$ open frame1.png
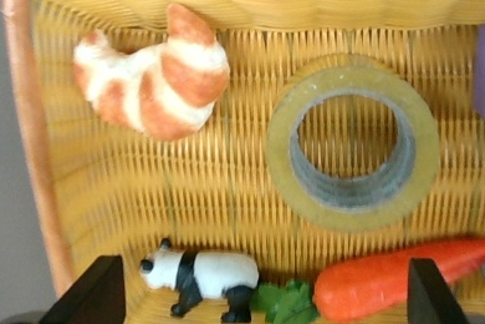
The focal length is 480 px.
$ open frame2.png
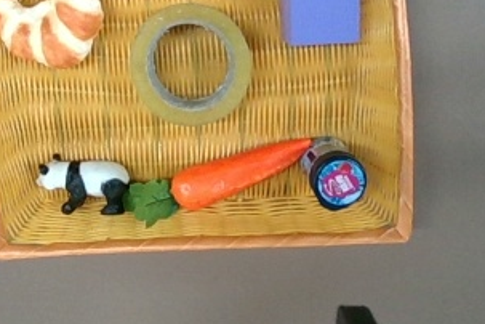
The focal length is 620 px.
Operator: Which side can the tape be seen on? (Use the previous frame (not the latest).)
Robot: right
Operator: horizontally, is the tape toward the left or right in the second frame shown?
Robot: left
